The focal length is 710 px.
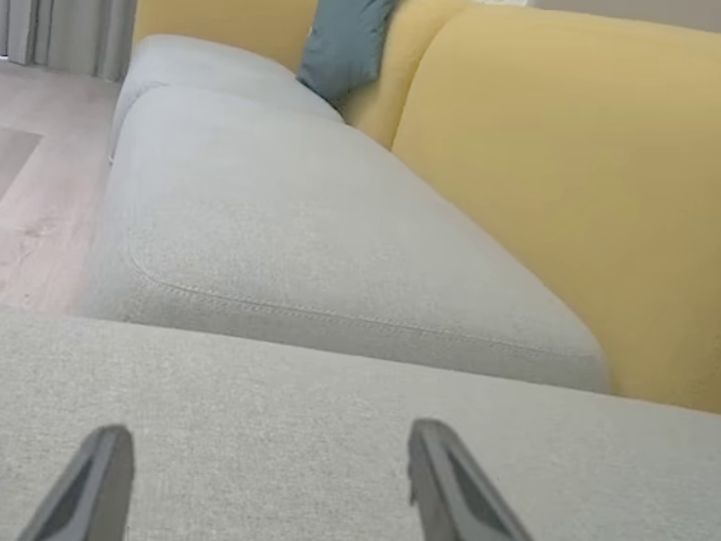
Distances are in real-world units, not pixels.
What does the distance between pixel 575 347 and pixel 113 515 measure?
755 mm

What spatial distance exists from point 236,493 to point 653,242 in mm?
682

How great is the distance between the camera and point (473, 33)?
4.929 ft

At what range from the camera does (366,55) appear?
190.5cm

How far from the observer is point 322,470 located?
0.345 m

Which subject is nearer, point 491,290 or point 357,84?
point 491,290

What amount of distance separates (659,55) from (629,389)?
16.88 inches

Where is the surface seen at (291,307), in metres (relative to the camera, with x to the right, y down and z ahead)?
(-0.065, 0.035, 0.664)

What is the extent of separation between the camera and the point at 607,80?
3.382 ft

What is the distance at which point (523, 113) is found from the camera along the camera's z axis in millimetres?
1210

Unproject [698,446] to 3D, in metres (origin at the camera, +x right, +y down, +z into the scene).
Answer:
(0.239, 0.126, 0.517)

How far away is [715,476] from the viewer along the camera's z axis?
471mm

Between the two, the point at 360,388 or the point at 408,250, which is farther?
the point at 408,250

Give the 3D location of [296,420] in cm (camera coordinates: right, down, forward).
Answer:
(-3.5, 8.4, 38.8)

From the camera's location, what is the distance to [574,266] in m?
0.979

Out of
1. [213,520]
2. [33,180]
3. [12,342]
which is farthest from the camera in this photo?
[33,180]

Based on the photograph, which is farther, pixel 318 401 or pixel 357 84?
pixel 357 84

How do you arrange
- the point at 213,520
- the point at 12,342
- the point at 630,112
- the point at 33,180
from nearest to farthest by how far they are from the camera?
1. the point at 213,520
2. the point at 12,342
3. the point at 630,112
4. the point at 33,180

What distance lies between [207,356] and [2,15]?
11.710 ft

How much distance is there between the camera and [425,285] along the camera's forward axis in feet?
2.505

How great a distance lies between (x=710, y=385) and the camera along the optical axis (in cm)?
77.1

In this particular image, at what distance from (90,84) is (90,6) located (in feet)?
1.389

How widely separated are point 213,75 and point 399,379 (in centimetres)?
152.1
